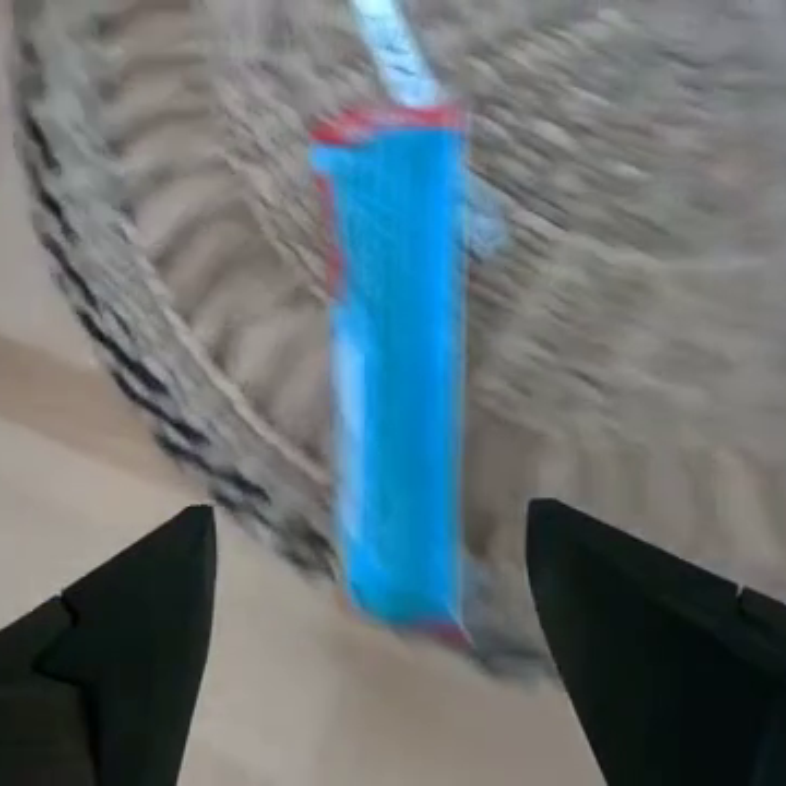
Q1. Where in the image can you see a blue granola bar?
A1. [396, 359]

